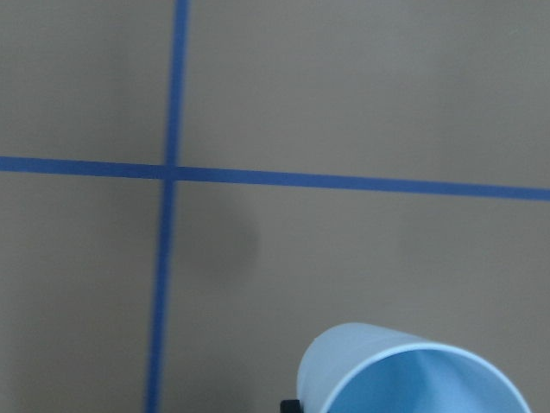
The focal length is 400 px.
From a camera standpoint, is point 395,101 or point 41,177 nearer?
point 41,177

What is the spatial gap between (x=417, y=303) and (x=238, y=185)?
0.566 feet

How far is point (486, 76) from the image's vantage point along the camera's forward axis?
32.9cm

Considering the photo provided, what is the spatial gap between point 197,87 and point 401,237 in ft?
0.642

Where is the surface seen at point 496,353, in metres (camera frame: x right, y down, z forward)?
(0.186, 0.124, 0.335)

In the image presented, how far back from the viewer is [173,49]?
292 millimetres

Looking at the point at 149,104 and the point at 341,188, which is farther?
the point at 341,188

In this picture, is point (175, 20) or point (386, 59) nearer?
point (175, 20)

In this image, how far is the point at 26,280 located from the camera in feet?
0.918

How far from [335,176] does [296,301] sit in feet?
0.330

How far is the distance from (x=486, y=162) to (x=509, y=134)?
0.032m

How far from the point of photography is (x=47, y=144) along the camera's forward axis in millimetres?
280

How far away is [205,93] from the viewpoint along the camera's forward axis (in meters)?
0.296

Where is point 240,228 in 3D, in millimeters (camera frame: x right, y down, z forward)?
(-26, 17, 301)

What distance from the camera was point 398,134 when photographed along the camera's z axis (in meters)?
0.319

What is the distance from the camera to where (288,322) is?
0.308 meters

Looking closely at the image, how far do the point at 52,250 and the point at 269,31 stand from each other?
0.224 metres

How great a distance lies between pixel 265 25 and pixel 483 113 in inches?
7.50

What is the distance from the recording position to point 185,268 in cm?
29.6

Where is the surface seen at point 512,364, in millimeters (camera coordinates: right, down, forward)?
(201, 134, 338)

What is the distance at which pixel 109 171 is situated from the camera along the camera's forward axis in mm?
287
